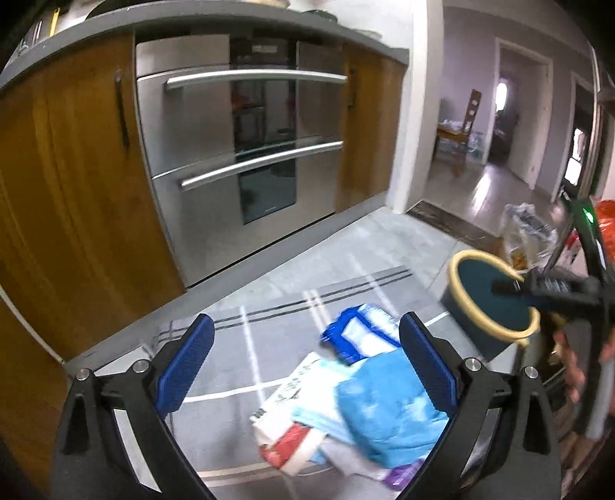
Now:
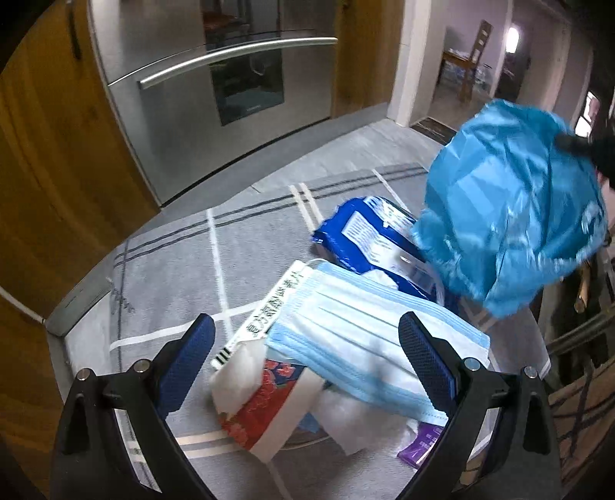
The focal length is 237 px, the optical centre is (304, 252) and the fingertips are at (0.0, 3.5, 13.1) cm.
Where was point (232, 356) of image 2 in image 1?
[266, 413]
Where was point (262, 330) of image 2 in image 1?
[287, 398]
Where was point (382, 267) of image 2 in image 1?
[369, 356]
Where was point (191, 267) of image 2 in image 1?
[230, 351]
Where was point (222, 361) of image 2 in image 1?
[258, 416]
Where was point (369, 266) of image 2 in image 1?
[359, 356]
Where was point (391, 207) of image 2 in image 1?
[379, 311]
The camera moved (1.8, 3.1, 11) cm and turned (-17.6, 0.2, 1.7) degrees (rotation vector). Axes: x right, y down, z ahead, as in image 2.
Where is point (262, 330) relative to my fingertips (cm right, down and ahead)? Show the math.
Same point in image 1: (287, 398)
Lens distortion: large, but it mostly cancels out here
Without the rotation = (287, 398) rotated by (17.6, -0.2, -1.7) degrees = (291, 312)
Disparity in x = 291 - 262 = 29 px
Pixels from centre = 291 - 304 = -13 px
Depth = (focal length * move right - pixels from centre * move ahead) / disparity = (237 * 1.8 - (-13) * 11) / 29 = (426.6 - (-143)) / 29 = 569.6 / 29 = 19.6 cm
Right of the camera: about -3.7 cm
Down from the camera: about 6.9 cm
Offset = (right, down, depth) - fingertips = (-3.7, 6.9, 19.6) - (0.0, 3.5, 13.1) = (-3.7, 3.4, 6.5) cm
Would the fingertips close on that exact spot? no
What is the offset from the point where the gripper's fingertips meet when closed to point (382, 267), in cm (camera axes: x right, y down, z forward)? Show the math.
Same point in image 1: (369, 356)
Lens distortion: too large to triangulate
Estimated depth: about 22.6 cm
Right of the camera: about 7.7 cm
Down from the camera: about 1.5 cm
Offset = (right, down, depth) - fingertips = (7.7, 1.5, 22.6) - (0.0, 3.5, 13.1) = (7.7, -2.0, 9.5) cm
Would the fingertips close on that exact spot? no
